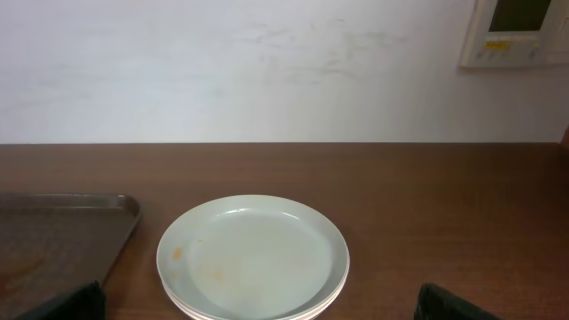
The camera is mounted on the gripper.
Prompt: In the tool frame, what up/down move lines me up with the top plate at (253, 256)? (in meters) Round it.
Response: Down by 0.15 m.

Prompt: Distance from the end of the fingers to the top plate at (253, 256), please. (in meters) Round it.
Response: 0.25 m.

